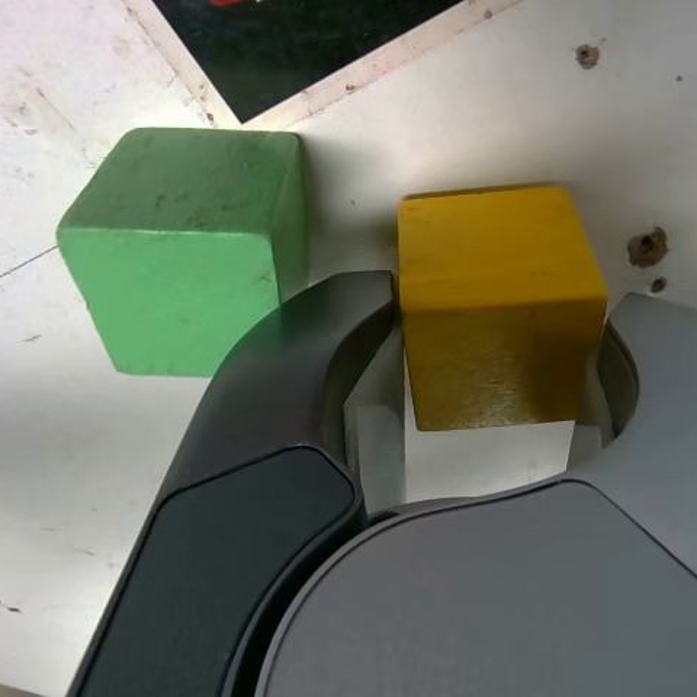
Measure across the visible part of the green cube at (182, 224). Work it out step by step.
Real size ≈ 5.4 cm
Opposite edges: (182, 128), (182, 376)
Apparent size = 376 - 128 = 248 px
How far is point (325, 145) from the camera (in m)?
0.128
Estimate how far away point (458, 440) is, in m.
0.210
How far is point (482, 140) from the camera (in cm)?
12.6
